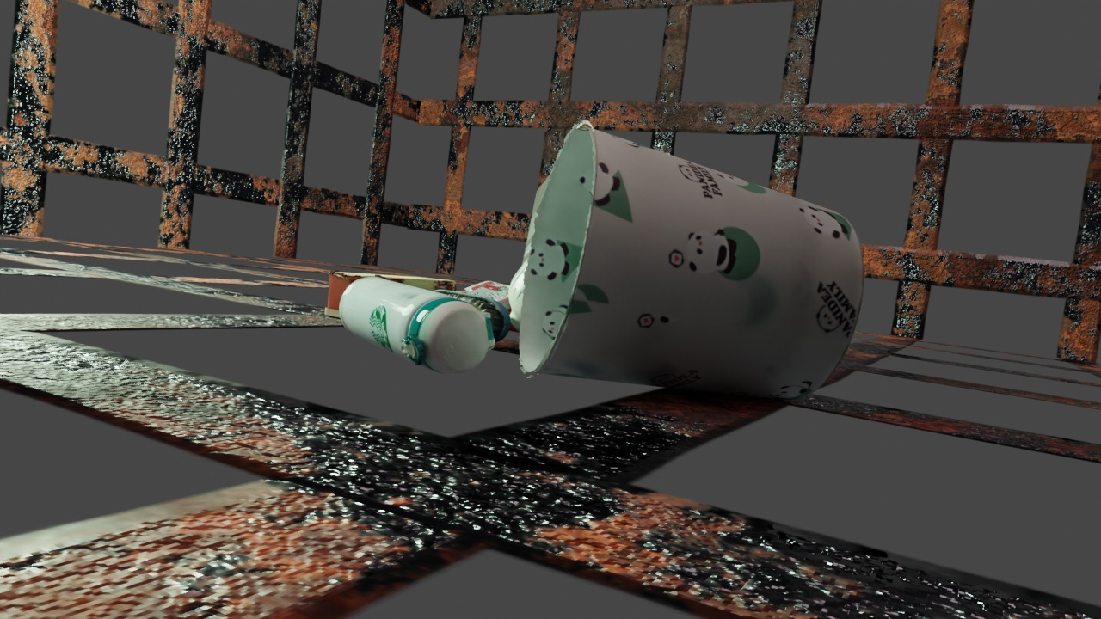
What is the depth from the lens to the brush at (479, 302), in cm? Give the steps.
Edges: (438, 289), (500, 340)
Physical size across the line of sight ≈ 9.4 cm
Size in the image = √((500 - 438)² + (340 - 289)²) = 80 px
Focal length ≈ 790 px
Distance from the camera = focal length · physical size / size in the image = 790 · 9.4 / 80 = 92.8 cm
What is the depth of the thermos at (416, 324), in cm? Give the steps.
Edges: (341, 295), (488, 352)
Physical size across the line of sight ≈ 14.2 cm
Size in the image = √((488 - 341)² + (352 - 295)²) = 158 px
Distance from the camera = focal length · physical size / size in the image = 790 · 14.2 / 158 = 71.0 cm
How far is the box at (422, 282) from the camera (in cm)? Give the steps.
Edges: (328, 281), (455, 289)
Physical size across the line of sight ≈ 17.1 cm
Size in the image = √((455 - 328)² + (289 - 281)²) = 127 px
Distance from the camera = focal length · physical size / size in the image = 790 · 17.1 / 127 = 106.4 cm
